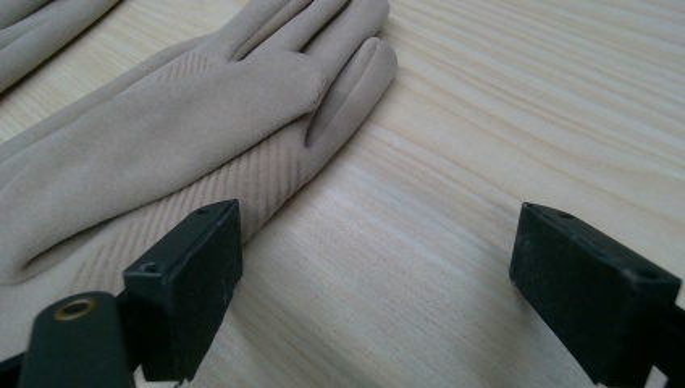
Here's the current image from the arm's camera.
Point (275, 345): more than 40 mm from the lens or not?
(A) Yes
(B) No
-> A
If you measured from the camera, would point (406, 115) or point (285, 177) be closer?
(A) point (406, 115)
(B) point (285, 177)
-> B
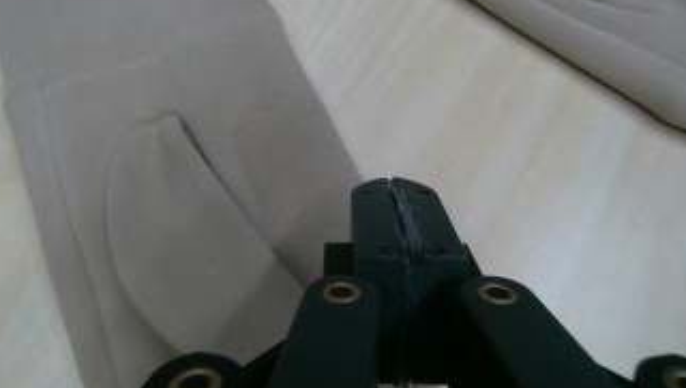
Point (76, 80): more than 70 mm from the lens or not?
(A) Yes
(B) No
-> A
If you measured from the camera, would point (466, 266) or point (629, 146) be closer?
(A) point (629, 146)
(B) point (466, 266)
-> B
